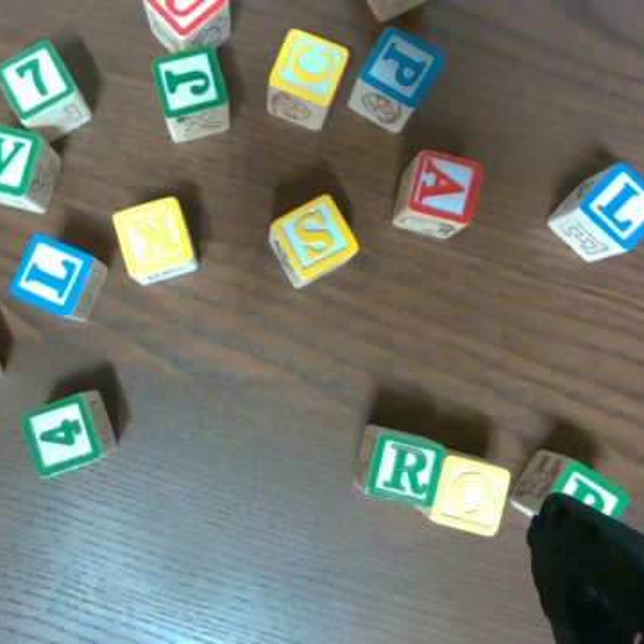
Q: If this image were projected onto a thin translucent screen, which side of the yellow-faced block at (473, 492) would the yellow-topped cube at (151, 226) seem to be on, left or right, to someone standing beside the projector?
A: left
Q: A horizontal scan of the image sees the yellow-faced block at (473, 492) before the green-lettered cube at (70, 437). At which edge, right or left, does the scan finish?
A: left
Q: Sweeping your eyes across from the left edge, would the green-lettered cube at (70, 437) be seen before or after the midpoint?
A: before
